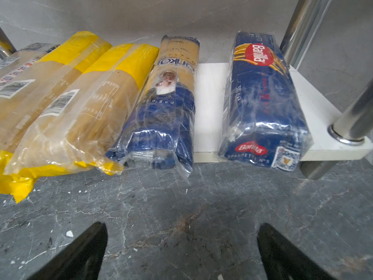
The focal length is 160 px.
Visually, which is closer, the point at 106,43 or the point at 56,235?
the point at 56,235

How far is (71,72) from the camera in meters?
0.197

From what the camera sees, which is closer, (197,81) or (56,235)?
(56,235)

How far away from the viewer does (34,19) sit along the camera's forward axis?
1.094 feet

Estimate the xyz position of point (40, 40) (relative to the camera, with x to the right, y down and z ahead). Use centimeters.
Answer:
(-34.5, -21.9, 36.0)

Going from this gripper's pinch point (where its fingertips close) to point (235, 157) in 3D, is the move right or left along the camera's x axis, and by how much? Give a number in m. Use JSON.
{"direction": "right", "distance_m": 0.044}

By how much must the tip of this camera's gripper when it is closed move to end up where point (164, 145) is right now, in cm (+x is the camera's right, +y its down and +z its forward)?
(-1.3, -4.6, 2.3)

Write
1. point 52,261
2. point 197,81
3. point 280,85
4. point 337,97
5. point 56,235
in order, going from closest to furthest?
1. point 52,261
2. point 280,85
3. point 56,235
4. point 197,81
5. point 337,97

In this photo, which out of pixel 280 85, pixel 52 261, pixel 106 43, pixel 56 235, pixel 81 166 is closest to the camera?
pixel 52 261

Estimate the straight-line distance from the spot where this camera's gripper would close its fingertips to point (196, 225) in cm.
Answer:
8.7

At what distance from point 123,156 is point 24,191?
0.315ft

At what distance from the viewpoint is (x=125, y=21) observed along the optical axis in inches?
13.72

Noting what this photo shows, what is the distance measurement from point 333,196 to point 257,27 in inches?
14.31

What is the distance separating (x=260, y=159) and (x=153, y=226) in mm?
128

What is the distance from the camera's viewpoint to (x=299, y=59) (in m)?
0.397

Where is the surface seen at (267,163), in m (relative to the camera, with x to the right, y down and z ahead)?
(0.067, 0.018, 0.131)

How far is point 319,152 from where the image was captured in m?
0.160

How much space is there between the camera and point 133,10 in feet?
1.106

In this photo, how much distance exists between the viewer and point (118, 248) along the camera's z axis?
0.518 ft

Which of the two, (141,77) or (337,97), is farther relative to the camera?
(337,97)

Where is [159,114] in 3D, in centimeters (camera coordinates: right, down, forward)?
(-2.3, -2.0, 12.9)

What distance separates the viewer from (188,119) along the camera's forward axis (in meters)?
0.138

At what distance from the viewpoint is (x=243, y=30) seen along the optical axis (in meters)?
0.377

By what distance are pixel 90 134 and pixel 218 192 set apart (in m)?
0.152

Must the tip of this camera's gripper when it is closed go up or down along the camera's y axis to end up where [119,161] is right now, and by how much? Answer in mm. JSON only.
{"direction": "up", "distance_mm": 35}

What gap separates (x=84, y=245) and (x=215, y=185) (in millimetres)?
155

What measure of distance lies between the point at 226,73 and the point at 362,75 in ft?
0.799
